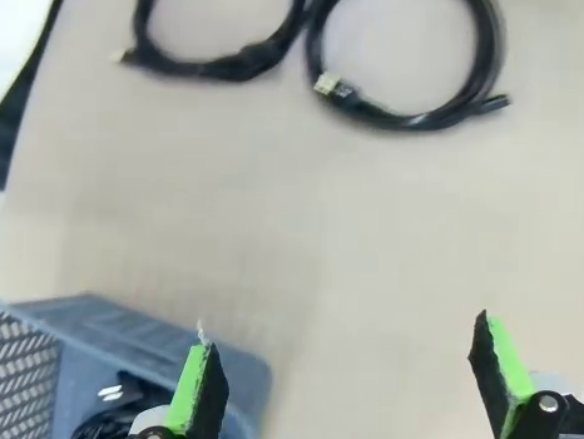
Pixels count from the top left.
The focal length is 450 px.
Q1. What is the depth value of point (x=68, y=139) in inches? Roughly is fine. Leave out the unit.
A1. 16

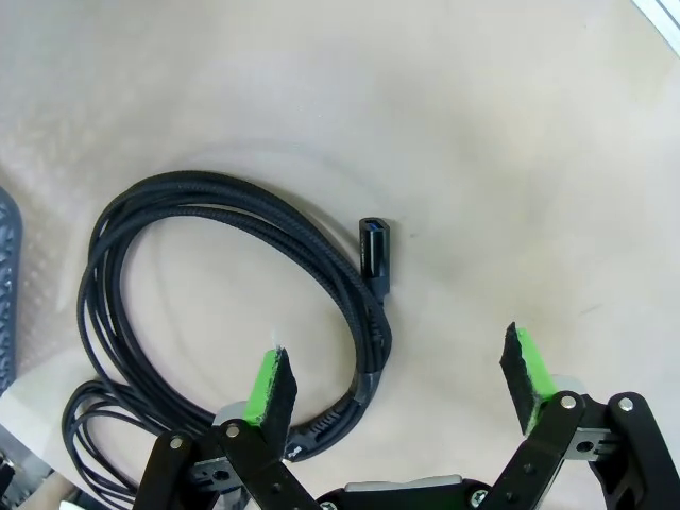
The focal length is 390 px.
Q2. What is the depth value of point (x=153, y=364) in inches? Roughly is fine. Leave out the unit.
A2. 8

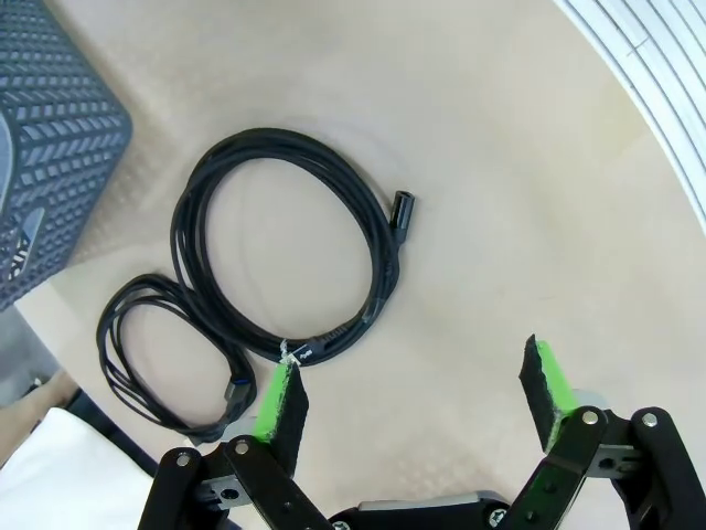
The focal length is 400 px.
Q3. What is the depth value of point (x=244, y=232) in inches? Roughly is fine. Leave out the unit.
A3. 11

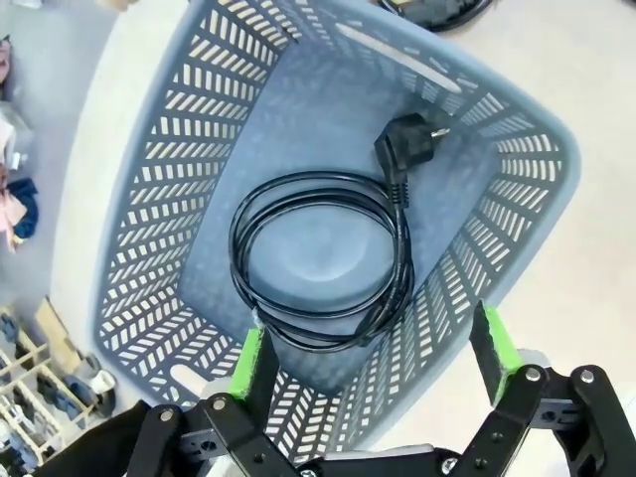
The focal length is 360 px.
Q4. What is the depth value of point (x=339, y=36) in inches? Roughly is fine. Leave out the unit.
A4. 8

